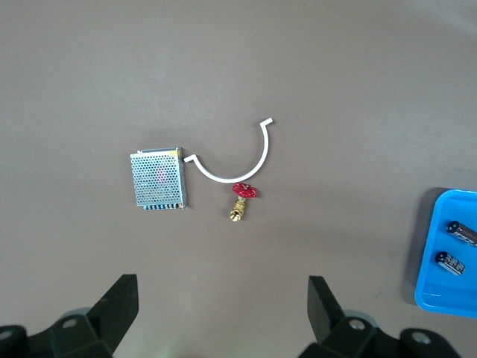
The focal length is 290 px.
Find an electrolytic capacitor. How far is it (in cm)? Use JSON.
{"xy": [444, 259], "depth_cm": 59.1}
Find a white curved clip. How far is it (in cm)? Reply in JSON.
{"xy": [269, 121], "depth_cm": 58.1}
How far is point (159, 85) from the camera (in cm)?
60.3
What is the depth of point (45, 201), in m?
0.655
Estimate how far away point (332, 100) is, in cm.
58.6
